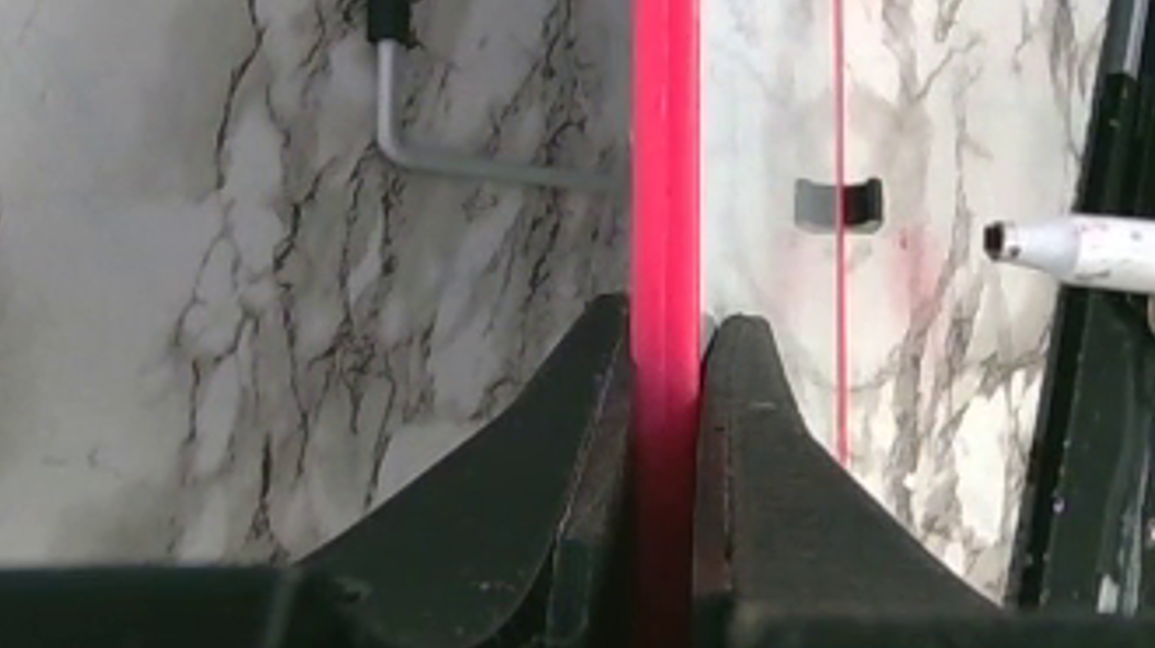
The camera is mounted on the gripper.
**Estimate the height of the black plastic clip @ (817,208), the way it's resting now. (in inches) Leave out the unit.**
0.7

